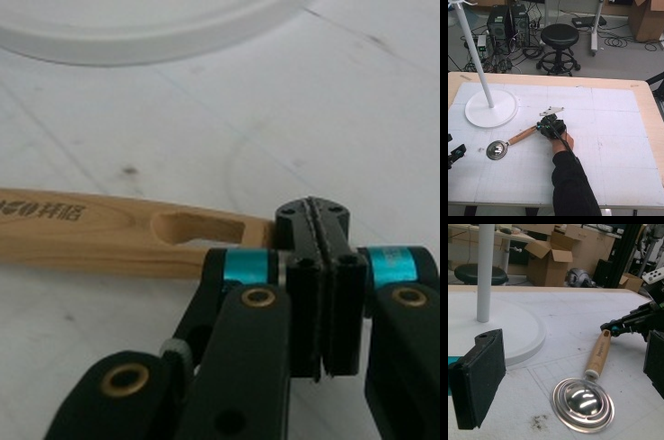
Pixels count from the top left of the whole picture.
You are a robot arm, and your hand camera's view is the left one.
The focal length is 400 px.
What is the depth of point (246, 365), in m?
0.052
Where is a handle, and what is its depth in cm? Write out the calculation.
Position in the image: (44, 228)
Opposite edges: (70, 268), (77, 195)
Apparent span = √((77 − 70)² + (268 − 195)²) = 73 px
Actual span ≈ 2.0 cm
Depth = focal length × actual span / apparent span = 400 × 2.0 / 73 = 11.0 cm
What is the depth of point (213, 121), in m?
0.150
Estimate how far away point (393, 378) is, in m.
0.065
